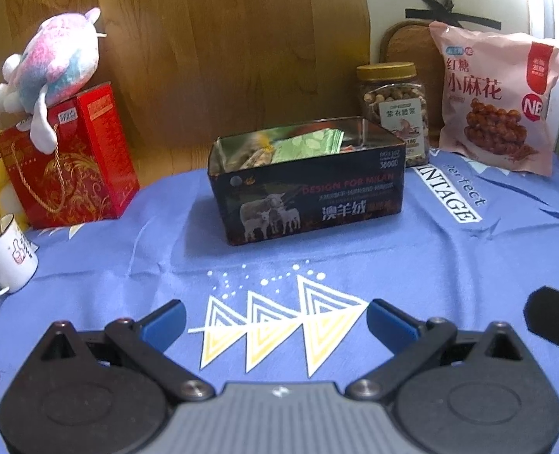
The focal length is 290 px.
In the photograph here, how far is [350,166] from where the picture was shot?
0.259m

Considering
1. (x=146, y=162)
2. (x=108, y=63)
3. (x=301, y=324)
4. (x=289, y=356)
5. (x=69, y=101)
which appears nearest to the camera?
(x=289, y=356)

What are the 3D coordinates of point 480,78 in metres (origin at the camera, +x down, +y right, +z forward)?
(-0.218, 0.290, 0.301)

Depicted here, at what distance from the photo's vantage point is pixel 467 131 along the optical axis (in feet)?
1.196

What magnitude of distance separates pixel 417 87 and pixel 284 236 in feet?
0.890

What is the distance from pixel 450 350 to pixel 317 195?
0.688 feet

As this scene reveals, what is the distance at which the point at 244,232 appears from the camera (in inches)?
11.12

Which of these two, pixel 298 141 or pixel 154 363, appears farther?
pixel 298 141

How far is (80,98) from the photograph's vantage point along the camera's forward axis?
0.271m

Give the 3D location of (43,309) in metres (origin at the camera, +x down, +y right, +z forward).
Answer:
(0.092, -0.271, 0.237)

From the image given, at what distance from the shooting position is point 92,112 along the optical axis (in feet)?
0.989

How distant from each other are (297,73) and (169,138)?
8.99 inches

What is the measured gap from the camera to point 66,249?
0.316m

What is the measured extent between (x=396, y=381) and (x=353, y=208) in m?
0.241

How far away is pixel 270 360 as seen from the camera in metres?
0.188

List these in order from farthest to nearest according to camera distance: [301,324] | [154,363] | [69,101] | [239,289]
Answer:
[69,101] > [239,289] > [301,324] > [154,363]

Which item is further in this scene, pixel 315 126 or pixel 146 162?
pixel 146 162

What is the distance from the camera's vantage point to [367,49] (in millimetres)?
364

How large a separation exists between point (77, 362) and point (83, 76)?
39.2 centimetres

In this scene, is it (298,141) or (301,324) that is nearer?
(301,324)

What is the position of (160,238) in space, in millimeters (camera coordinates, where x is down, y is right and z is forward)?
(13, -135, 308)

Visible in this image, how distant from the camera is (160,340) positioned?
9.8 centimetres

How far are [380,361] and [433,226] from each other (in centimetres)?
15.8
